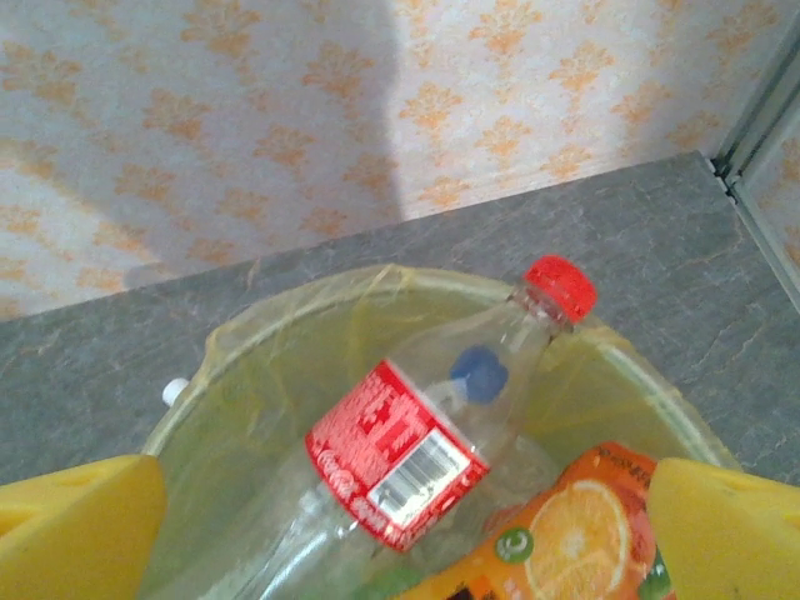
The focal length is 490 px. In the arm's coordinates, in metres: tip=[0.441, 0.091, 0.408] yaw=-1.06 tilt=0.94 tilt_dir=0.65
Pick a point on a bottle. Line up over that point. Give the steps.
Bottle: at (409, 443)
Going straight down, the gripper lands at: (453, 509)
Gap right in the image ≈ -0.013 m
Gap up in the image ≈ 0.021 m
Image right, in the arm's axes = (cos(yaw), sin(yaw)) = (cos(-1.06), sin(-1.06)) = (0.489, -0.872)
Image up, in the arm's axes = (-sin(yaw), cos(yaw)) = (0.872, 0.489)
Move = gap right × image right + gap up × image up = -0.013 × (0.489, -0.872) + 0.021 × (0.872, 0.489) = (0.012, 0.022) m
New position = tip + move = (0.441, 0.091) + (0.012, 0.022) = (0.453, 0.113) m
Distance to move = √(0.012² + 0.022²) = 0.025 m
Lined up to begin with (within 0.02 m)? 0.025 ≥ 0.02, so no
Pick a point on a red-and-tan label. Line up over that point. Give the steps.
Red-and-tan label: at (388, 456)
Going straight down, the gripper lands at: (453, 509)
Gap right in the image ≈ -0.022 m
Gap up in the image ≈ 0.017 m
Image right, in the arm's axes = (cos(yaw), sin(yaw)) = (cos(-1.06), sin(-1.06)) = (0.489, -0.872)
Image up, in the arm's axes = (-sin(yaw), cos(yaw)) = (0.872, 0.489)
Move = gap right × image right + gap up × image up = -0.022 × (0.489, -0.872) + 0.017 × (0.872, 0.489) = (0.004, 0.027) m
New position = tip + move = (0.441, 0.091) + (0.004, 0.027) = (0.445, 0.118) m
Distance to move = √(0.004² + 0.027²) = 0.027 m
Lined up to begin with (within 0.02 m)? 0.027 ≥ 0.02, so no
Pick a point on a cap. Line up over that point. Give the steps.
Cap: at (551, 274)
Going straight down, the gripper lands at: (453, 509)
Gap right in the image ≈ 0.043 m
Gap up in the image ≈ 0.086 m
Image right, in the arm's axes = (cos(yaw), sin(yaw)) = (cos(-1.06), sin(-1.06)) = (0.489, -0.872)
Image up, in the arm's axes = (-sin(yaw), cos(yaw)) = (0.872, 0.489)
Move = gap right × image right + gap up × image up = 0.043 × (0.489, -0.872) + 0.086 × (0.872, 0.489) = (0.096, 0.005) m
New position = tip + move = (0.441, 0.091) + (0.096, 0.005) = (0.537, 0.096) m
Distance to move = √(0.096² + 0.005²) = 0.096 m
Lined up to begin with (within 0.02 m)? 0.096 ≥ 0.02, so no
